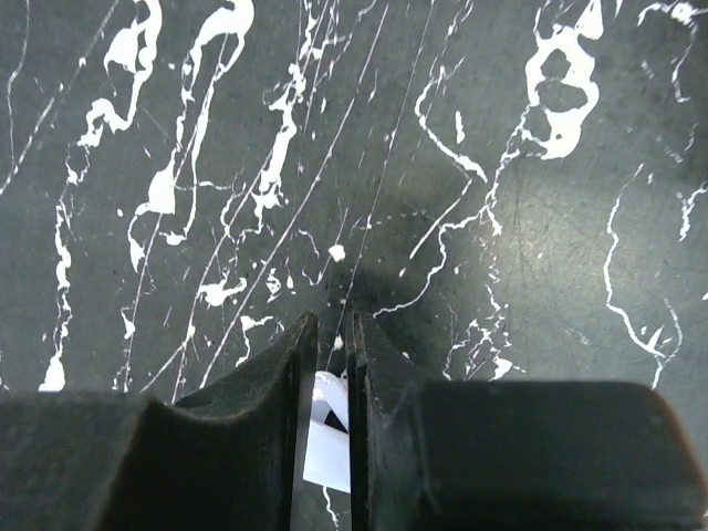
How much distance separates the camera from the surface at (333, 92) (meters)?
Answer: 0.165 m or so.
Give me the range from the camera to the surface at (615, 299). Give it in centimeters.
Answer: Roughly 15.3 cm.
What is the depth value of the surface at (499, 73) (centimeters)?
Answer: It's about 15.3 cm away.
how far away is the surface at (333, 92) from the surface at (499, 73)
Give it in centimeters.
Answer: It's about 6.1 cm.
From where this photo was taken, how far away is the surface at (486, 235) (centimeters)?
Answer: Estimated at 16.0 cm.
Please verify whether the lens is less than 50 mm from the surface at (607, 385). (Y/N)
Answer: Y
